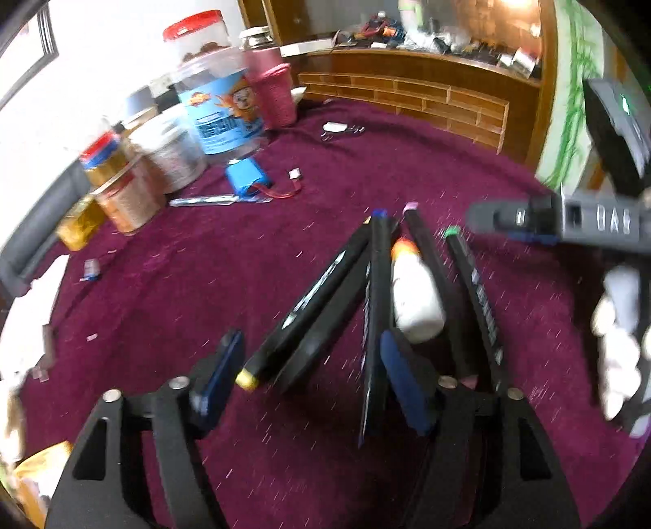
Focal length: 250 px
**Which object, point <388, 348> or the purple cloth near <204, 265>, has more distance to the camera?**
It's the purple cloth near <204, 265>.

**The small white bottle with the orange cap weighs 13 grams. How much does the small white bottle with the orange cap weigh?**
13 grams

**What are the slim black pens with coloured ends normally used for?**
They are normally used for writing or drawing.

**Please tell me the depth of point <158, 149> as seen from the camera. No need to be exact.**
Its depth is about 256 mm.

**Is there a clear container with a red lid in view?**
Yes, there is one.

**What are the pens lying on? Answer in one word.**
Cloth

**Judge whether point <455, 179> lies more than 90 mm away from the camera.**
yes

**For this photo, is point <433, 145> or point <452, 437> closer to the camera?**
Should be point <452, 437>.

